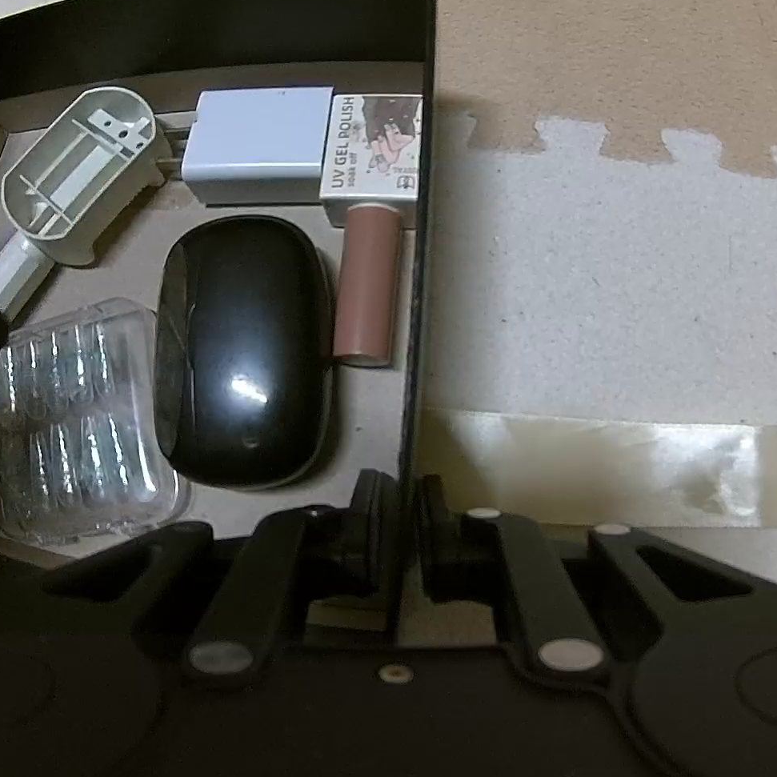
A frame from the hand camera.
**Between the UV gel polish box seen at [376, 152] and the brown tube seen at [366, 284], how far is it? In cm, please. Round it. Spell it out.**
four centimetres

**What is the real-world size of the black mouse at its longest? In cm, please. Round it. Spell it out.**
seven centimetres

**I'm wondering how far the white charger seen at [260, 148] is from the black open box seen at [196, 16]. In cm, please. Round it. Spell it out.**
five centimetres

